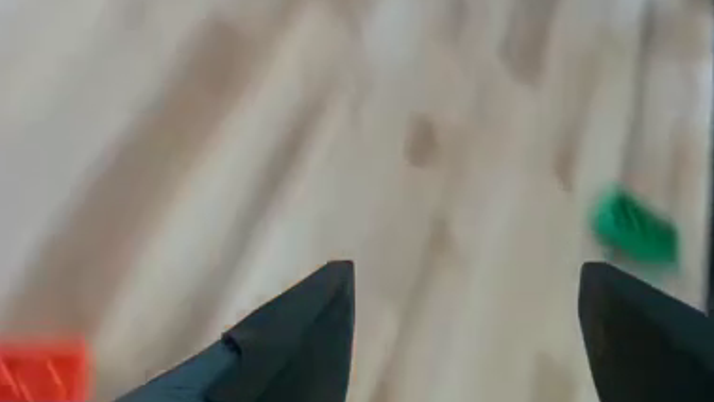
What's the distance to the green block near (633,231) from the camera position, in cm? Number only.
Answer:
42.5
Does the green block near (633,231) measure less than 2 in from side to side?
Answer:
Yes.
